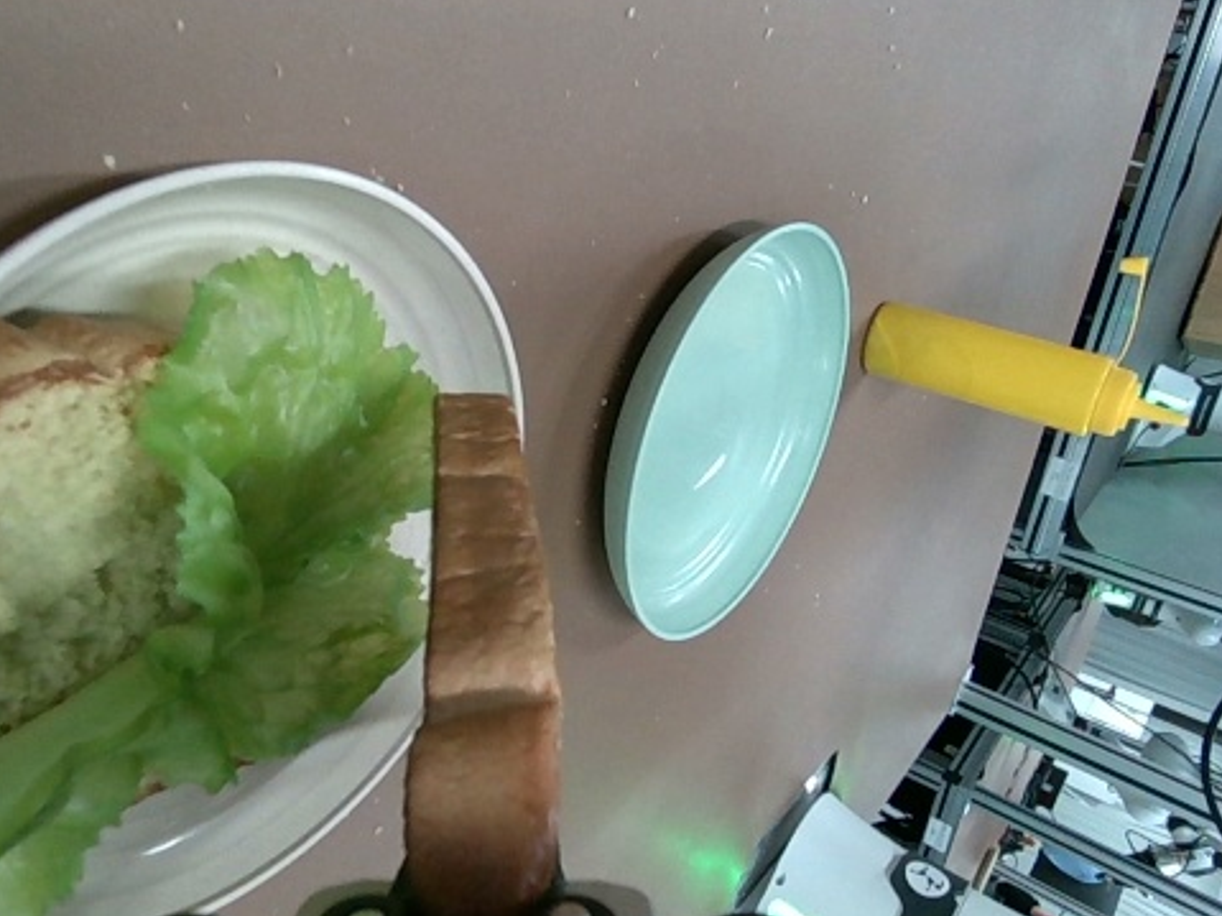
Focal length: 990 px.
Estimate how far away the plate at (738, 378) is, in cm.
42.9
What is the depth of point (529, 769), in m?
0.116
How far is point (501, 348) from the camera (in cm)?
28.6
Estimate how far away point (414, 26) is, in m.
0.254
